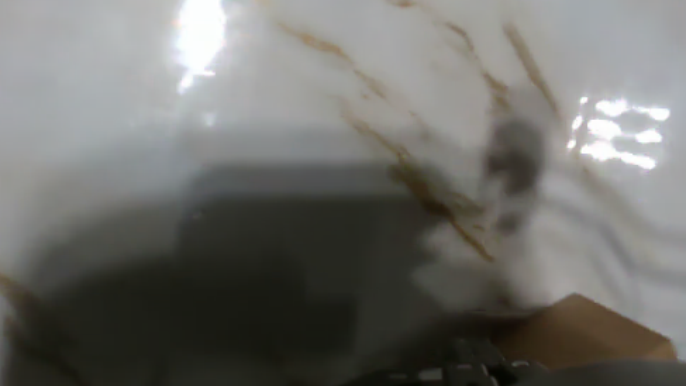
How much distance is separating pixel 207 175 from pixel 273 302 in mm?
54

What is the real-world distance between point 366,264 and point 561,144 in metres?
0.093

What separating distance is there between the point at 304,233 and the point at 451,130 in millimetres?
69

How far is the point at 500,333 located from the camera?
10.34 inches

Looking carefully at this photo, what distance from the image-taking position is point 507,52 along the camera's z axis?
247mm

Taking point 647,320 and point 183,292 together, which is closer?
point 183,292

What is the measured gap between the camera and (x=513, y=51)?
0.247m

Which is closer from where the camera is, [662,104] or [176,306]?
[176,306]

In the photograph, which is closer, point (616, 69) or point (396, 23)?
point (396, 23)

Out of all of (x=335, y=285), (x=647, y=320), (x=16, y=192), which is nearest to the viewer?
(x=16, y=192)

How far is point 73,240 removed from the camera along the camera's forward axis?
0.223 meters

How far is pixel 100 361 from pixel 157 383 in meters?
0.022

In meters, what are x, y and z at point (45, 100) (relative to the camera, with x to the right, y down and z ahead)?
(-0.098, -0.031, 0.216)

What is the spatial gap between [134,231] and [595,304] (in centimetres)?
17.9

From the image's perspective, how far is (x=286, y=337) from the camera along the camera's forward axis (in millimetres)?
244

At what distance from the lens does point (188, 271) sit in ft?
0.763

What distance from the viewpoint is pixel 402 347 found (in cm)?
25.4

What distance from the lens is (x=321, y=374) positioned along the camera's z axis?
0.249 metres

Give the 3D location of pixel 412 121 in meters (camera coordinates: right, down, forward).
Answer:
(0.026, -0.027, 0.242)

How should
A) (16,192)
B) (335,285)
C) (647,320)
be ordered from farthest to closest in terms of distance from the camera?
(647,320) > (335,285) > (16,192)

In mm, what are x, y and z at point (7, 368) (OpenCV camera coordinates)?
(-116, 61, 224)

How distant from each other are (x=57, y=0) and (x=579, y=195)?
0.207 metres

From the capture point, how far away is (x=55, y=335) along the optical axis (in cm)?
22.6
